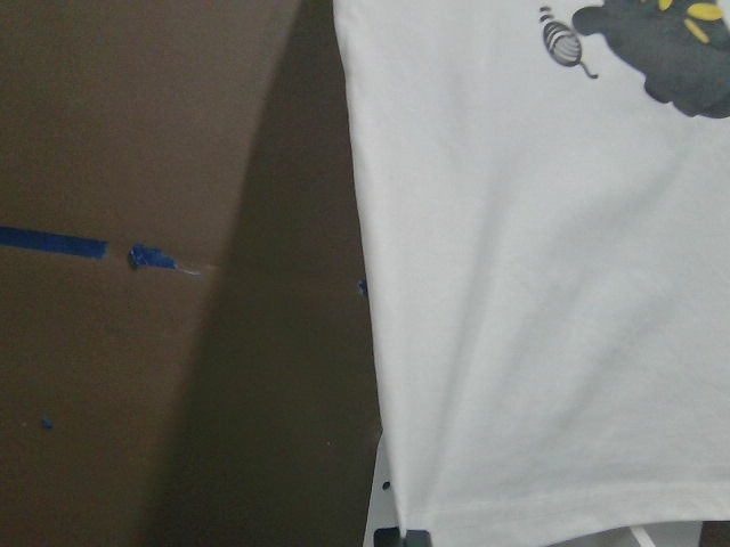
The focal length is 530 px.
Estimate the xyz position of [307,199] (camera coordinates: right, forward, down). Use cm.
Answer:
(-3.4, 31.1, -4.5)

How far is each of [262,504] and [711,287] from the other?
11.42 inches

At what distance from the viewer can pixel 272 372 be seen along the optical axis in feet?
1.025

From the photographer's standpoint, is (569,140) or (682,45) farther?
(682,45)

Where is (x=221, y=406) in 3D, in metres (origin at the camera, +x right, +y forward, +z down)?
(-0.083, 0.307, 0.075)

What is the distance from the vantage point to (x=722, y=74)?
1.020 feet

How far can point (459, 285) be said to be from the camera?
9.28 inches

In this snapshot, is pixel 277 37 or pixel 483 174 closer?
pixel 483 174

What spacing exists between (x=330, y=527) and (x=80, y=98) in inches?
11.17

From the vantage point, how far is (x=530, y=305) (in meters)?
0.257

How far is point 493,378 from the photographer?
0.235 metres

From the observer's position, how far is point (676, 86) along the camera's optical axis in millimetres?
308

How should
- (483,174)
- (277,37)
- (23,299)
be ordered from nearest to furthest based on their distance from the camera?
(483,174)
(23,299)
(277,37)

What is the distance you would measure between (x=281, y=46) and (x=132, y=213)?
12.6 cm

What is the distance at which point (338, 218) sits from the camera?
1.037 ft

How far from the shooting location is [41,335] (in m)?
0.283

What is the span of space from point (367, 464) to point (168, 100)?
0.795ft

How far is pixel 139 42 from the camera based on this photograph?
0.286 m

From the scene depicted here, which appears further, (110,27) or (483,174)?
(110,27)

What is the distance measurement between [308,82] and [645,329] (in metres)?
0.234

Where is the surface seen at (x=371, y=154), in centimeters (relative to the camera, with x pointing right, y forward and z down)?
(0.2, 22.2, -5.1)

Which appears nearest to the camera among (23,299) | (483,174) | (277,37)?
(483,174)

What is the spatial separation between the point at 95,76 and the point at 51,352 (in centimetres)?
15.0
